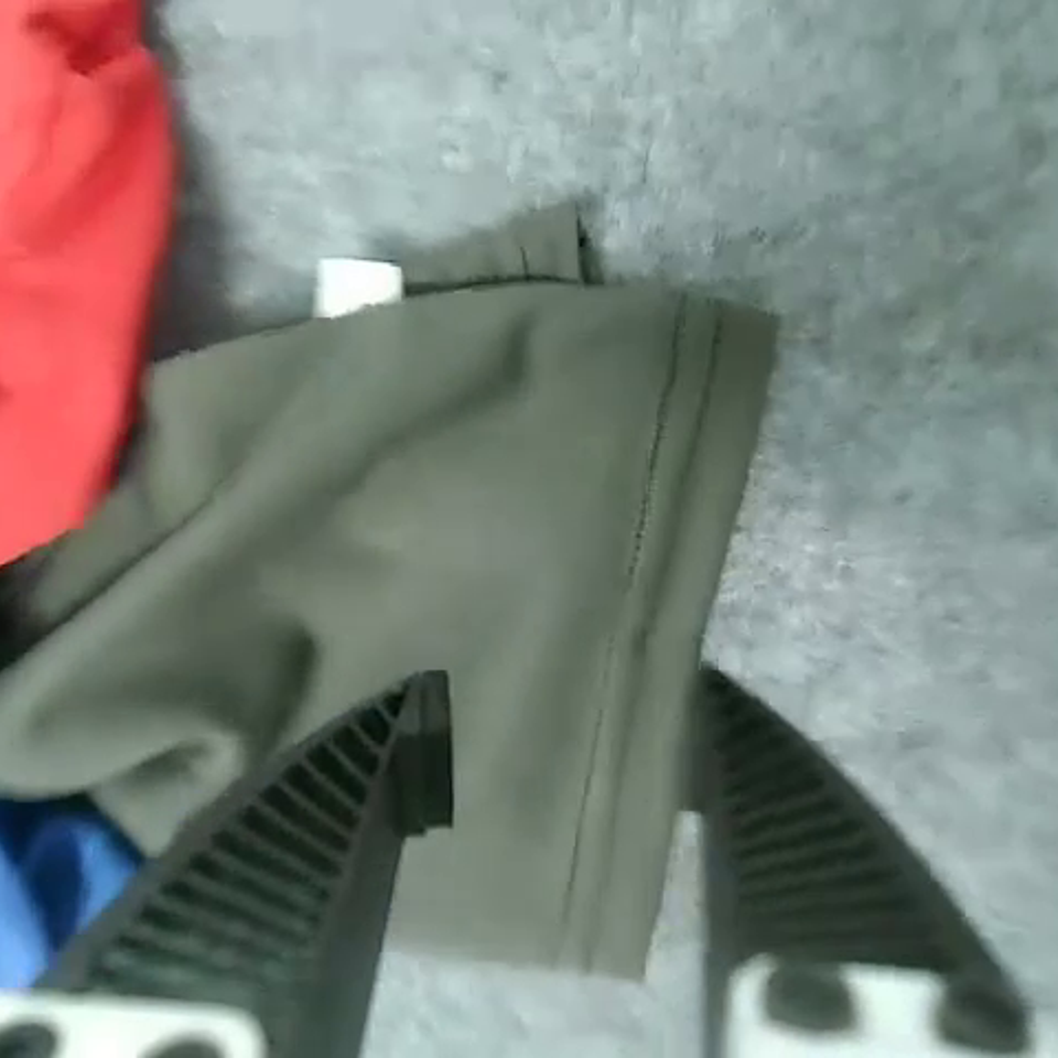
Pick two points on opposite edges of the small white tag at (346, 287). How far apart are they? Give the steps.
Real size ≈ 1.7 cm
Opposite edges: (316, 287), (402, 287)
Apparent size = 402 − 316 = 86 px
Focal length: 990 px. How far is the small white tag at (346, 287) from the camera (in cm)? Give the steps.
Distance from the camera = focal length × real size ÷ apparent size = 990 × 1.7 ÷ 86 = 19.6 cm
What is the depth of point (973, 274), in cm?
18.9
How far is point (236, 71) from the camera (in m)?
0.20
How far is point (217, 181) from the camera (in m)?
0.21
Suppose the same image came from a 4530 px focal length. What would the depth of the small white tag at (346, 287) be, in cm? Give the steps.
Distance from the camera = focal length × real size ÷ apparent size = 4530 × 1.7 ÷ 86 = 89.5 cm
